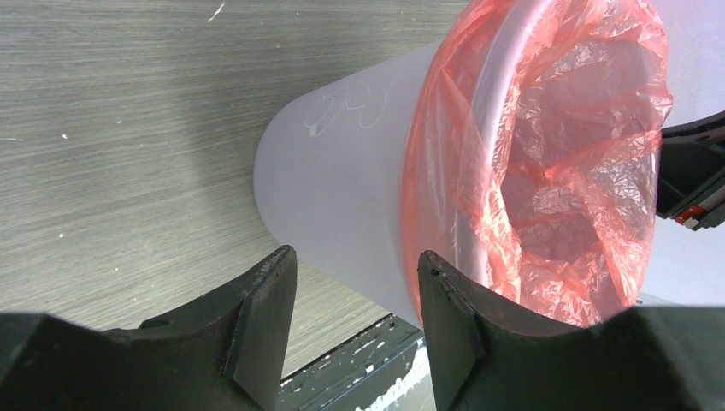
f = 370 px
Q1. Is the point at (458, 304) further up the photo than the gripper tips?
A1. no

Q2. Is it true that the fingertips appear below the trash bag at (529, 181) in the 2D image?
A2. yes

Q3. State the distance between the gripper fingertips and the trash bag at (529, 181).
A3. 8.0 in

